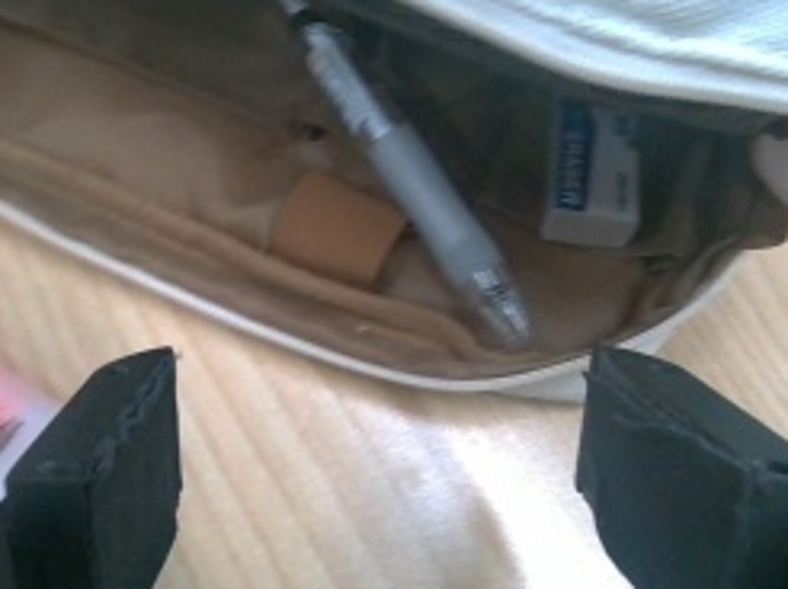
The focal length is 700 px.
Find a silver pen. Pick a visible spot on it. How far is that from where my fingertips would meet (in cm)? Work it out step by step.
Where the fingertips would meet: at (377, 395), depth ≈ 11.2 cm
Silver pen: at (472, 267), depth ≈ 14.3 cm
Forward = object depth - fingertip depth = 14.3 - 11.2 = 3.1 cm
Right of the fingertips ≈ 2.2 cm
Down from the fingertips ≈ -2.4 cm
Distance = √(forward² + right² + down²) = √(3.1² + 2.2² + (-2.4)²) = 4.5 cm
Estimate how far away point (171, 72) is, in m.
0.176
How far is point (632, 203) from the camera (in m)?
0.146
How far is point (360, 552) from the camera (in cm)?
13.7
